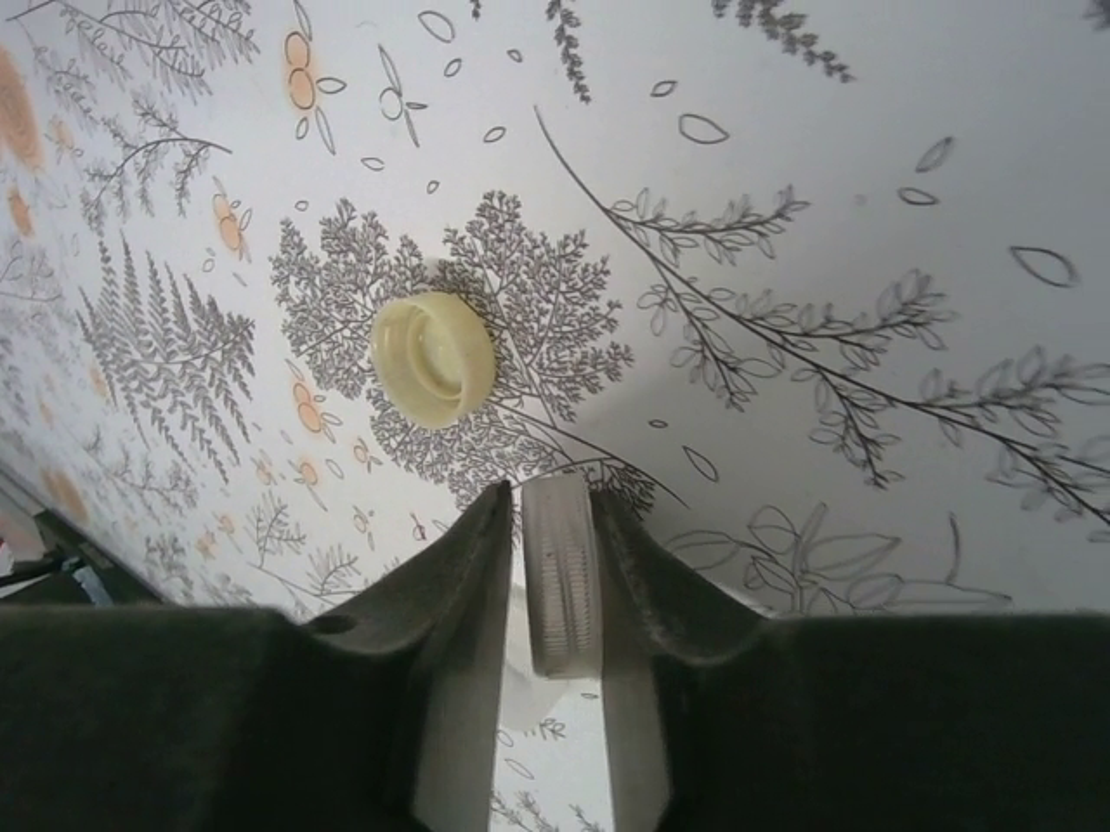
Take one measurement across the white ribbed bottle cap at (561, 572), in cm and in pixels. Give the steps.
True span ≈ 4.0 cm
Endpoints: (555, 475), (569, 677)
Span in pixels = √((569 - 555)² + (677 - 475)²) = 202 px
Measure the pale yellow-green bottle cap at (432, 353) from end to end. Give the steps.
True span ≈ 3.0 cm
Endpoints: (419, 295), (449, 425)
Span in pixels = √((449 - 419)² + (425 - 295)²) = 133 px
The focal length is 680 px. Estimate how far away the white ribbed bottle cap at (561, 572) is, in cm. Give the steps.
Depth = focal length × true span / span in pixels = 680 × 4.0 / 202 = 13.5 cm
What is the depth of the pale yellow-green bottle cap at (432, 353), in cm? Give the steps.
Depth = focal length × true span / span in pixels = 680 × 3.0 / 133 = 15.3 cm
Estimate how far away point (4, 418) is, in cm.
47.6
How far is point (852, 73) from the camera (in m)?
0.092
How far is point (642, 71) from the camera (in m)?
0.109
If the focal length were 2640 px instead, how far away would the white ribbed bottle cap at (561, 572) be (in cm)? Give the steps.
Depth = focal length × true span / span in pixels = 2640 × 4.0 / 202 = 52.3 cm
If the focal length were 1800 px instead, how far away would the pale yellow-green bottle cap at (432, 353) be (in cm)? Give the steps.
Depth = focal length × true span / span in pixels = 1800 × 3.0 / 133 = 40.6 cm
